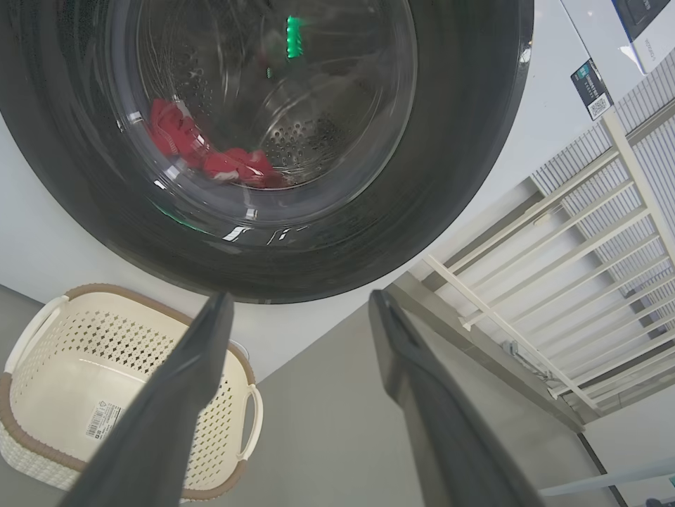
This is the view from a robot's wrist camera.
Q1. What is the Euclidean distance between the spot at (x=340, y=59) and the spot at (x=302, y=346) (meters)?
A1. 0.426 meters

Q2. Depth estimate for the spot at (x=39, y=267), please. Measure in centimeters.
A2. 42.1 centimeters

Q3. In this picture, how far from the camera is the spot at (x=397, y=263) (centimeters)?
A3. 43.3 centimeters

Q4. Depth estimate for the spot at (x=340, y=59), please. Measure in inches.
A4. 15.2 inches

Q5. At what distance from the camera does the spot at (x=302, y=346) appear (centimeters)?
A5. 57.8 centimeters

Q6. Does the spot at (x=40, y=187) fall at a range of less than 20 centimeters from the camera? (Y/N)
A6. N

